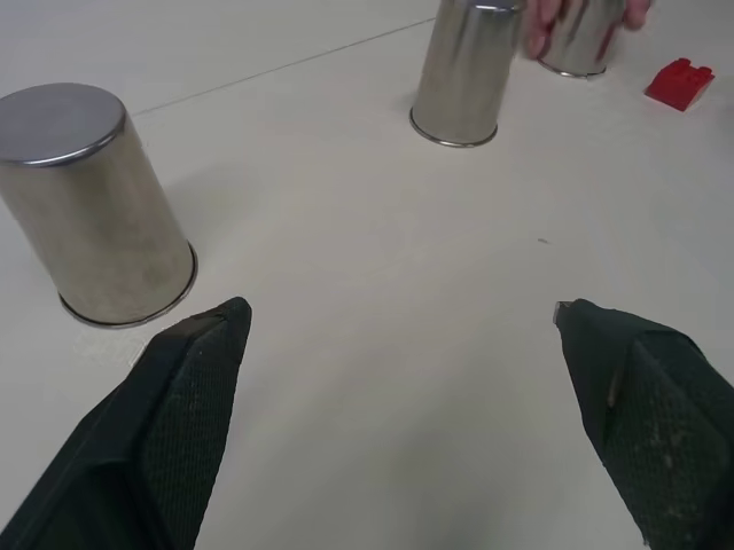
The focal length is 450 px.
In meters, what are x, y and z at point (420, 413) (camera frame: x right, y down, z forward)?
(0.020, 0.051, 0.168)

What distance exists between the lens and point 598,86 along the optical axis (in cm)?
34.9

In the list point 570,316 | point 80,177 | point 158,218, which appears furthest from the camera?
point 158,218

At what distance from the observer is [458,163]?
27.6 centimetres

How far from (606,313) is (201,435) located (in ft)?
0.249

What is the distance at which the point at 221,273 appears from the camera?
211 mm

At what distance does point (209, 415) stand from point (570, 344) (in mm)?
72

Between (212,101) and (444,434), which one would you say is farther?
(212,101)

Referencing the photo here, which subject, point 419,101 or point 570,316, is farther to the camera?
point 419,101

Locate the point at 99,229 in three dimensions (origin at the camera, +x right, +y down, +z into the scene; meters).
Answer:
(-0.094, -0.017, 0.158)

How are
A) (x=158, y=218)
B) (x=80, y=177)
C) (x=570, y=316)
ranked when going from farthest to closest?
(x=158, y=218) → (x=80, y=177) → (x=570, y=316)

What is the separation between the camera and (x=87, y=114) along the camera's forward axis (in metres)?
0.150

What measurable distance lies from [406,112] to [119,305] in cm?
21.6

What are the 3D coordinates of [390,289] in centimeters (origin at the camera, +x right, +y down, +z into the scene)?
(1.1, 0.6, 20.9)

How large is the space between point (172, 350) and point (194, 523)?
0.027 m

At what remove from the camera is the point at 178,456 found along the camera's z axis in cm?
6.5

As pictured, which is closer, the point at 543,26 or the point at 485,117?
the point at 485,117

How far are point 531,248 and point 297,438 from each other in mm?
152

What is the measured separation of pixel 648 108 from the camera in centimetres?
33.6

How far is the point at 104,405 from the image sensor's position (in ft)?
0.208

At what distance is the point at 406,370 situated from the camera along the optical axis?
0.592 ft

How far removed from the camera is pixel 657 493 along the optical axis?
2.61 inches
